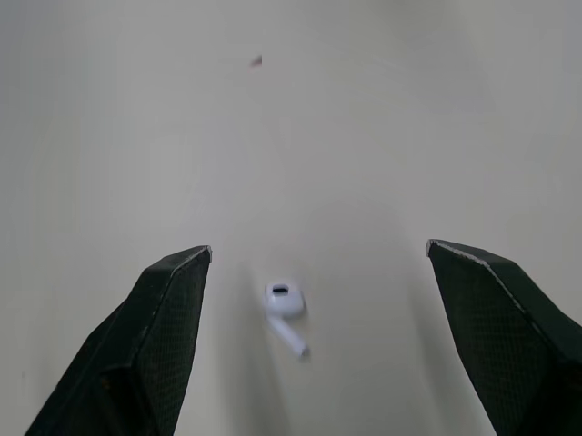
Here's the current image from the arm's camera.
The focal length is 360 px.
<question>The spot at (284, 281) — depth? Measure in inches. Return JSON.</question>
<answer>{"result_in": 6}</answer>
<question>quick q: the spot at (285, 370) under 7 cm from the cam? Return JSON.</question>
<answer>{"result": false}</answer>
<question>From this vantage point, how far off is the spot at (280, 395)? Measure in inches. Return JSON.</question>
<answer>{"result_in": 5}</answer>
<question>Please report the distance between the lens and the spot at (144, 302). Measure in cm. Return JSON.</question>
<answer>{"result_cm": 7}</answer>
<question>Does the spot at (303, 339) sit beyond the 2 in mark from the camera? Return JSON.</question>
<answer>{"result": true}</answer>
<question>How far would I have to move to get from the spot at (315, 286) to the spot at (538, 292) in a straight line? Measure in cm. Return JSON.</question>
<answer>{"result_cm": 9}</answer>
